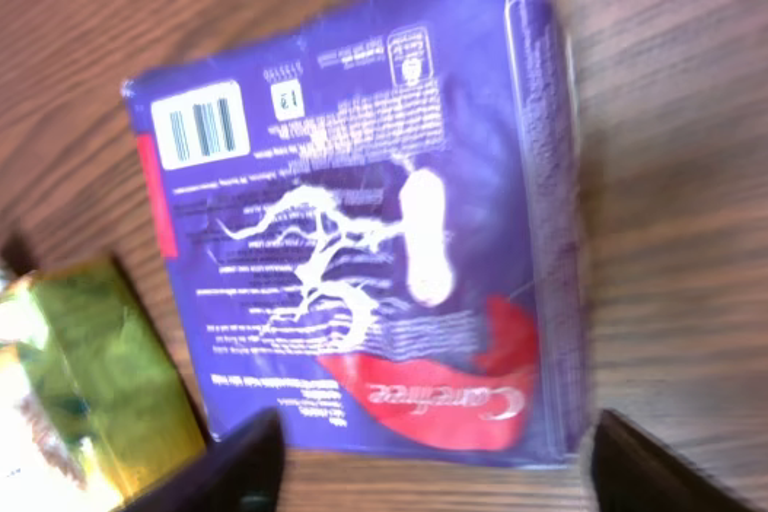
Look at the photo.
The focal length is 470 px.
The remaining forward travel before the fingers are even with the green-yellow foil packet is 8 centimetres.
